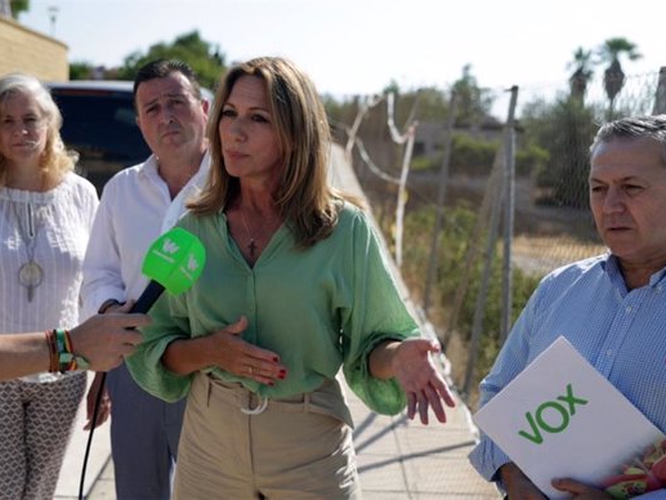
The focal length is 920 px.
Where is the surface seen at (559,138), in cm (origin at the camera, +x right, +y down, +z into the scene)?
(137, -67, 562)

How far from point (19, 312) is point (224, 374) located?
1129 millimetres

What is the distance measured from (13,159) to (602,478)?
90.8 inches

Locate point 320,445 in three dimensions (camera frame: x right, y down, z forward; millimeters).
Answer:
(-35, 524, 2468)

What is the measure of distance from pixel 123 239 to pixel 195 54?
4842cm

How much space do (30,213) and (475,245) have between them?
3698 millimetres

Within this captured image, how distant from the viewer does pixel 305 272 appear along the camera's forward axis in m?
2.39

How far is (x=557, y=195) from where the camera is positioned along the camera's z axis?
5.39 meters

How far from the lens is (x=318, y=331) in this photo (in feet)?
7.87

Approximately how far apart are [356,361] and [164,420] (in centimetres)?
113

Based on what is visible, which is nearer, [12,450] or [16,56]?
[12,450]

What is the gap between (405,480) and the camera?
4864 millimetres

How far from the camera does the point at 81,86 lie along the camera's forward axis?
24.1ft

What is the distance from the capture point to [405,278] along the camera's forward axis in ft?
35.3

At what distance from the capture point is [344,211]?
2.50 metres

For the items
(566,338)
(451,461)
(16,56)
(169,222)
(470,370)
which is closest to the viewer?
(566,338)

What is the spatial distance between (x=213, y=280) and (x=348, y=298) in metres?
0.36

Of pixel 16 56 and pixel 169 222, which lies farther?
pixel 16 56

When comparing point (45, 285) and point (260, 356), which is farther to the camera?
point (45, 285)

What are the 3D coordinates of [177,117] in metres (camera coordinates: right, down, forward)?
(-0.57, -0.48, 3.33)

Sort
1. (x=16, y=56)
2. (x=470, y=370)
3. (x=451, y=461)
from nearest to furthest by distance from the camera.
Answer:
(x=451, y=461) < (x=470, y=370) < (x=16, y=56)

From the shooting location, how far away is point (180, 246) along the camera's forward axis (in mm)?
2296

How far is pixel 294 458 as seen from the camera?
95.7 inches
